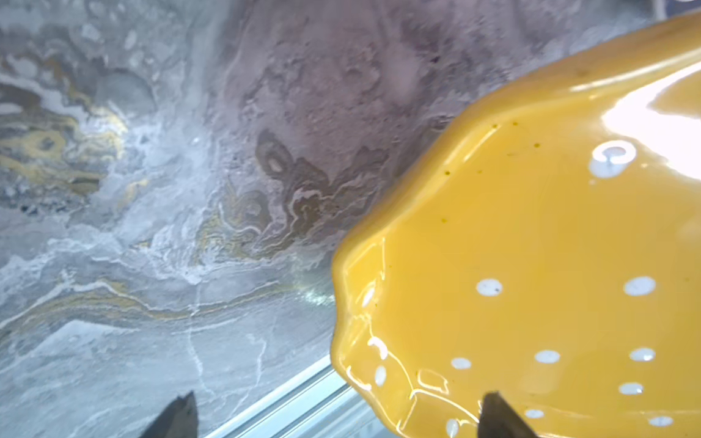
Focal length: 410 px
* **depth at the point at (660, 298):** 13.0cm
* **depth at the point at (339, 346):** 12.7cm
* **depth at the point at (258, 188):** 13.9cm
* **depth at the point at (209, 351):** 17.0cm
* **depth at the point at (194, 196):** 12.7cm
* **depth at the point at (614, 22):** 21.3cm
